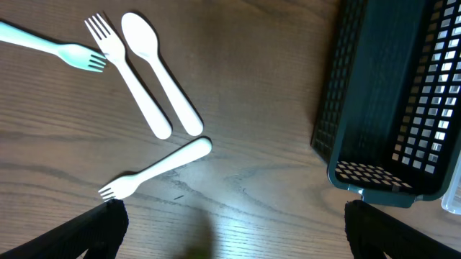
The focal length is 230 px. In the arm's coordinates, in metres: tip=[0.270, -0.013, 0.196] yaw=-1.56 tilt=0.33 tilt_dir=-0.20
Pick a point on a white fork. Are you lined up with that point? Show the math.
White fork: at (109, 42)
Going straight down, the gripper lands at: (219, 134)
Error right in the image ≈ -0.130 m
Error up in the image ≈ 0.110 m
Image right, in the arm's axes = (cos(yaw), sin(yaw)) = (cos(-1.56), sin(-1.56)) = (0.011, -1.000)
Image up, in the arm's axes = (-sin(yaw), cos(yaw)) = (1.000, 0.011)
Move = error right · image right + error up · image up = -0.130 · (0.011, -1.000) + 0.110 · (1.000, 0.011) = (0.109, 0.131) m
Target = tip + move = (0.270, -0.013) + (0.109, 0.131) = (0.379, 0.118) m
Distance to move = √(0.109² + 0.131²) = 0.170 m
Lined up (within 0.02 m)? 0.170 ≥ 0.02, so no
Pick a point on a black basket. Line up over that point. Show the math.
Black basket: at (386, 142)
Going straight down, the gripper lands at: (219, 134)
Error right in the image ≈ 0.221 m
Error up in the image ≈ -0.010 m
Image right, in the arm's axes = (cos(yaw), sin(yaw)) = (cos(-1.56), sin(-1.56)) = (0.011, -1.000)
Image up, in the arm's axes = (-sin(yaw), cos(yaw)) = (1.000, 0.011)
Move = error right · image right + error up · image up = 0.221 · (0.011, -1.000) + (-0.010) · (1.000, 0.011) = (-0.008, -0.221) m
Target = tip + move = (0.270, -0.013) + (-0.008, -0.221) = (0.262, -0.234) m
Distance to move = √((-0.008)² + (-0.221)²) = 0.221 m
Lined up before the move (within 0.02 m)? 0.221 ≥ 0.02, so no
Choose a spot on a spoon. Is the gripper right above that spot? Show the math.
Spoon: at (138, 32)
Going straight down, the gripper lands at: (219, 134)
Error right in the image ≈ -0.096 m
Error up in the image ≈ 0.123 m
Image right, in the arm's axes = (cos(yaw), sin(yaw)) = (cos(-1.56), sin(-1.56)) = (0.011, -1.000)
Image up, in the arm's axes = (-sin(yaw), cos(yaw)) = (1.000, 0.011)
Move = error right · image right + error up · image up = -0.096 · (0.011, -1.000) + 0.123 · (1.000, 0.011) = (0.122, 0.097) m
Target = tip + move = (0.270, -0.013) + (0.122, 0.097) = (0.392, 0.084) m
Distance to move = √(0.122² + 0.097²) = 0.156 m
Lined up (within 0.02 m)? 0.156 ≥ 0.02, so no
